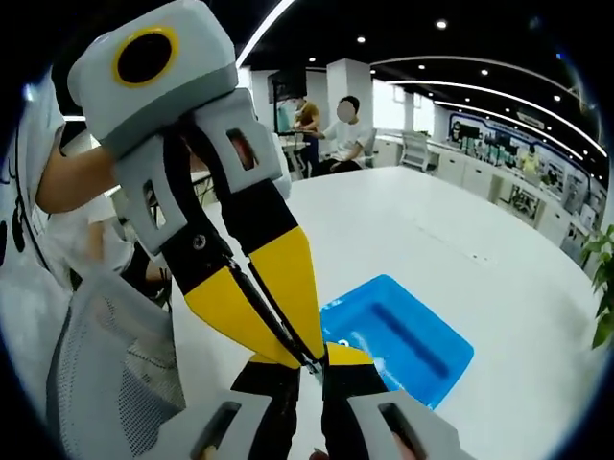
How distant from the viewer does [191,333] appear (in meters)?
0.247

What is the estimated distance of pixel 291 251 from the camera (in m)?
0.068

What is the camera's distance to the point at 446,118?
439.5 cm

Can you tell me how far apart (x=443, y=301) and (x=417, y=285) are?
56 millimetres

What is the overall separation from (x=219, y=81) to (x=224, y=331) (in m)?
0.108

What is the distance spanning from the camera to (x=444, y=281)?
0.309 m

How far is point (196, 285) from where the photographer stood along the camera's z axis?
0.063 m

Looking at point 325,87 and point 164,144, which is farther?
point 325,87

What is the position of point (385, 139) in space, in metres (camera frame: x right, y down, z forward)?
(1.152, -1.599, 2.660)

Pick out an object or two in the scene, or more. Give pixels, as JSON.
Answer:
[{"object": "thin dark tweezers", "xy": [273, 317]}]

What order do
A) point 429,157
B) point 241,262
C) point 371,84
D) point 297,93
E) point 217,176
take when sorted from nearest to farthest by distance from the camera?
1. point 217,176
2. point 241,262
3. point 297,93
4. point 429,157
5. point 371,84

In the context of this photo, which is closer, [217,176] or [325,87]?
[217,176]

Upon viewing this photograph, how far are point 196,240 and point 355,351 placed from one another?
85 millimetres

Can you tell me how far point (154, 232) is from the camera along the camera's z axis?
0.064 metres

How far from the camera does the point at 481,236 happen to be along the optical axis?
42.1 centimetres

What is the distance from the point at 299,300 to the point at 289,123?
186.0 centimetres

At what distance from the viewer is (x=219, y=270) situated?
0.215 feet

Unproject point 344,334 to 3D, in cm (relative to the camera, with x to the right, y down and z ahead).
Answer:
(4.6, 11.9, 24.4)
